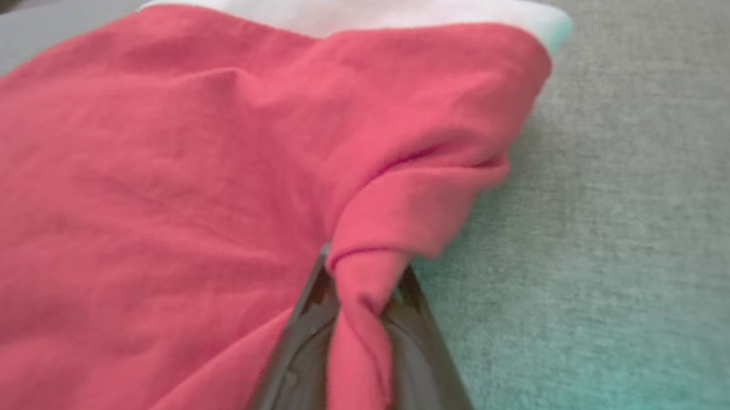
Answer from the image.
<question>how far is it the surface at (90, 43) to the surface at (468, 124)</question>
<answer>107 millimetres.</answer>
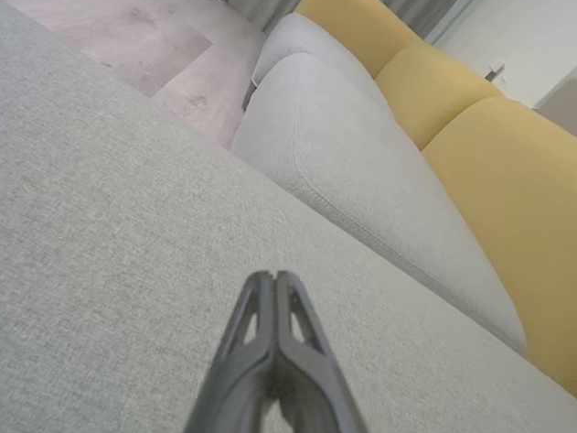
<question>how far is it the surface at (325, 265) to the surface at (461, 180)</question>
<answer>1133 millimetres.</answer>
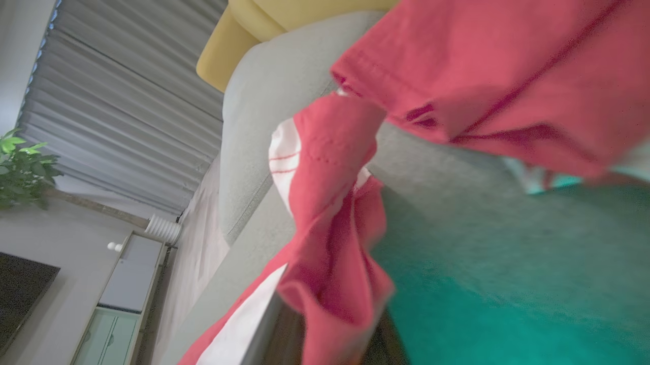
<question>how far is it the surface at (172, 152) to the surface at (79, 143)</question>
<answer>1008 millimetres.</answer>
